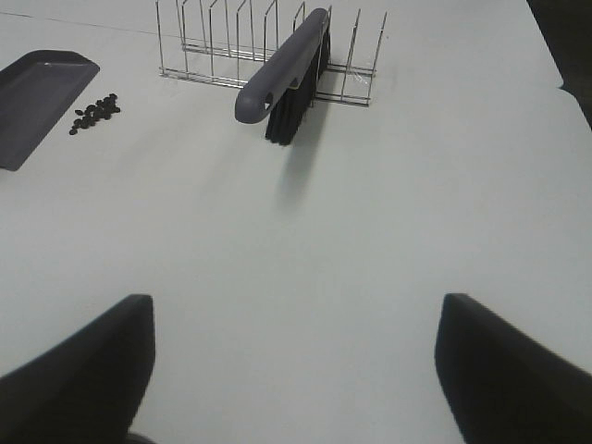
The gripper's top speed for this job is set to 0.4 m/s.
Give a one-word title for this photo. Tabletop
how much farther is the spot at pixel column 74, row 78 compared to the spot at pixel column 104, row 381 54.2 centimetres.
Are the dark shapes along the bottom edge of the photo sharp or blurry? The dark shapes along the bottom edge are blurry.
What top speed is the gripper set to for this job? 0.4 m/s
Quick one: depth of the brush near column 282, row 73? 44.5 centimetres.
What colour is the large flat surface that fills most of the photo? The surface is white or very pale grey.
camera to the spot at pixel column 429, row 351 distance pls 39.1 centimetres.
